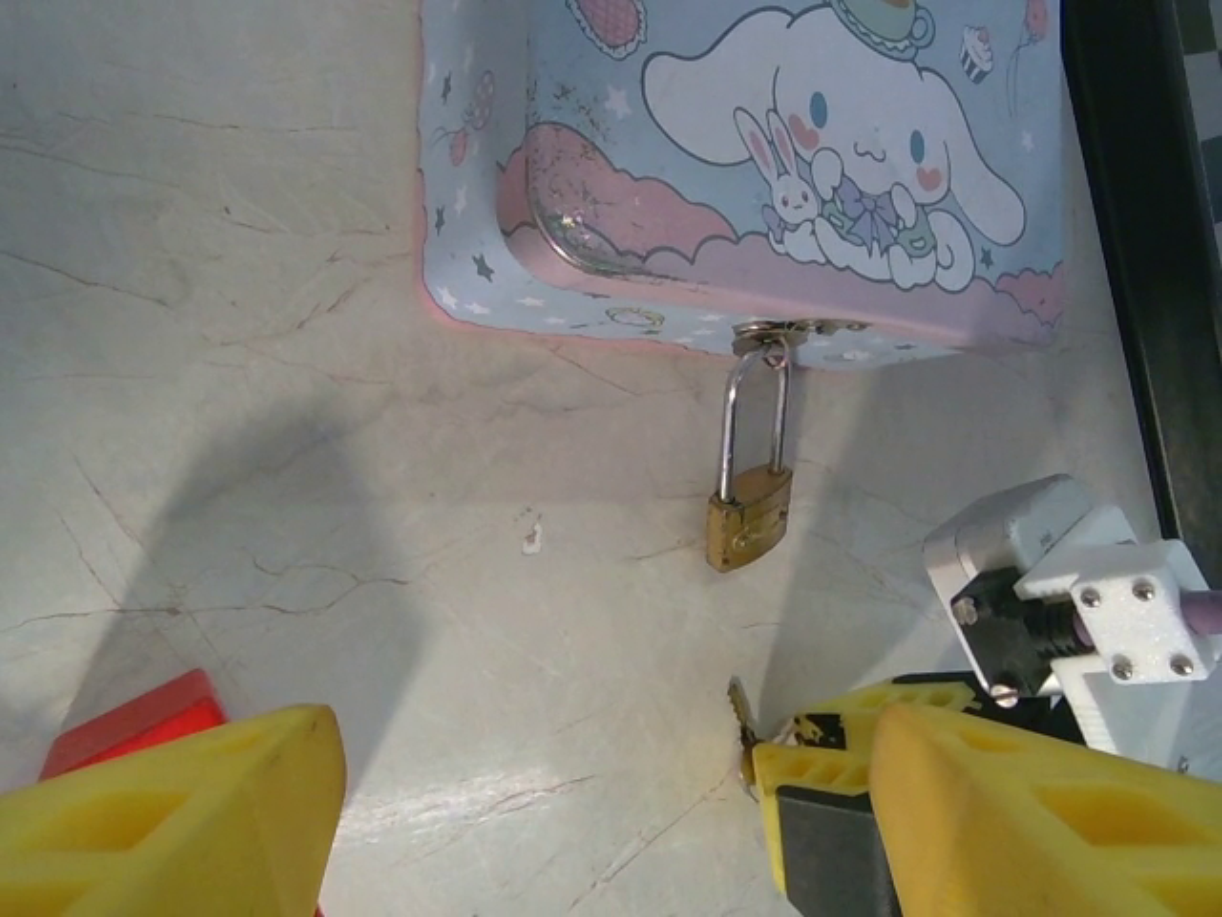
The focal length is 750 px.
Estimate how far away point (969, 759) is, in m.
0.07
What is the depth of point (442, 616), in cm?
19.5
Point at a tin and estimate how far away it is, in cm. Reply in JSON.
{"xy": [764, 172], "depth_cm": 15.8}
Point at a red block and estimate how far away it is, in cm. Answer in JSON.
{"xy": [125, 717], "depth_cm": 14.8}
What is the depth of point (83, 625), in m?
0.15
